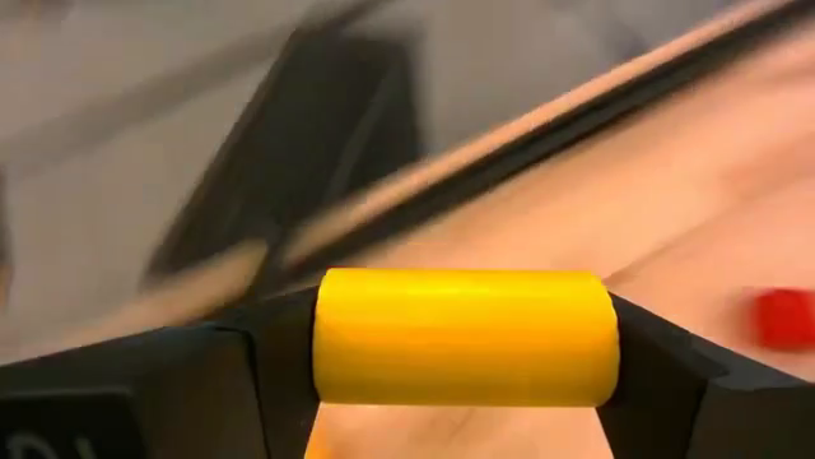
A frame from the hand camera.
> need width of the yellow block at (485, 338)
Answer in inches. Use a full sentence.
The span of the yellow block at (485, 338) from edge to edge is 1.0 inches.
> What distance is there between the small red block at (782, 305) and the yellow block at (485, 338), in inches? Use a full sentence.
The 3D distance between the small red block at (782, 305) and the yellow block at (485, 338) comes to 9.9 inches.
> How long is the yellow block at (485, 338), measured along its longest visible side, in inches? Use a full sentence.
At its longest, the yellow block at (485, 338) measures roughly 2.3 inches.
